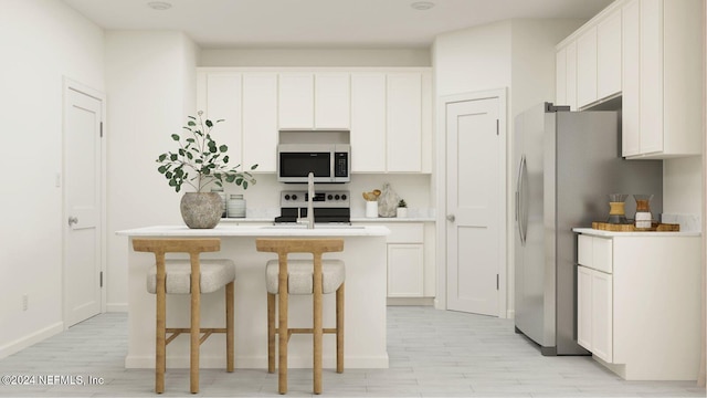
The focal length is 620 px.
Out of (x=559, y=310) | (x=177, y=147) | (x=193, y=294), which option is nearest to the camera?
(x=193, y=294)

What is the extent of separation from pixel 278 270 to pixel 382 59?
395 centimetres

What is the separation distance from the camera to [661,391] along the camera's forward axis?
3492 millimetres

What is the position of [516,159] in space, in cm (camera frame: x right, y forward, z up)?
(130, 499, 31)

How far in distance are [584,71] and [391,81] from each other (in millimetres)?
2149

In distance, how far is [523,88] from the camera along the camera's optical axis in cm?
572

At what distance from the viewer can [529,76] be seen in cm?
572

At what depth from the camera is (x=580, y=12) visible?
5.53 m

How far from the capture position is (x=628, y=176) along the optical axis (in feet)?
13.8

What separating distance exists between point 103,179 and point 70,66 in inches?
44.6

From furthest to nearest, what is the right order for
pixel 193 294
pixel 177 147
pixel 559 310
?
pixel 177 147 → pixel 559 310 → pixel 193 294

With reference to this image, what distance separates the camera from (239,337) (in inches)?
155

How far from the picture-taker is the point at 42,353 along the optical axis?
4.34m

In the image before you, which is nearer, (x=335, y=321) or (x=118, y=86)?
(x=335, y=321)

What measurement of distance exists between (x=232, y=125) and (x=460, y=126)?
7.71 ft

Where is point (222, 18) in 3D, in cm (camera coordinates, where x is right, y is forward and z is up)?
(-119, 568, 164)

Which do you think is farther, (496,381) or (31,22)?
(31,22)

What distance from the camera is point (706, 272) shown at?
3.55 metres

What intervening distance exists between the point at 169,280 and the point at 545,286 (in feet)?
8.26

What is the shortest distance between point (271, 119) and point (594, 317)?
387 cm

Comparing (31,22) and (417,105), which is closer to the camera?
(31,22)

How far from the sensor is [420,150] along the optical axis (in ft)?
21.4

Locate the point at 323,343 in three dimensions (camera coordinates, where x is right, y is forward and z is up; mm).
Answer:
(-190, 3912, -904)
